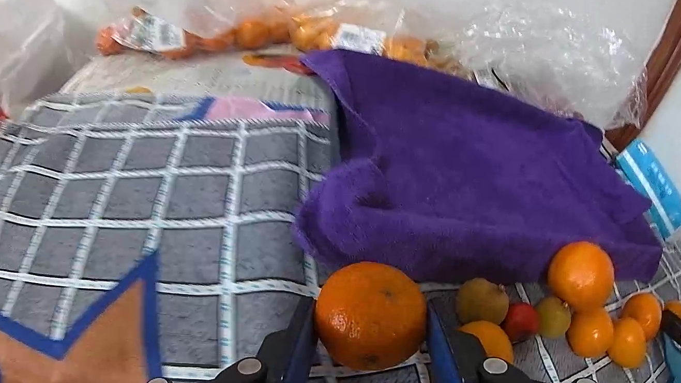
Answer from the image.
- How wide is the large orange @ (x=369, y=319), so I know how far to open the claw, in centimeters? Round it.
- 4 cm
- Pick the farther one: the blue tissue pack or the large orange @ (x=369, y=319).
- The blue tissue pack
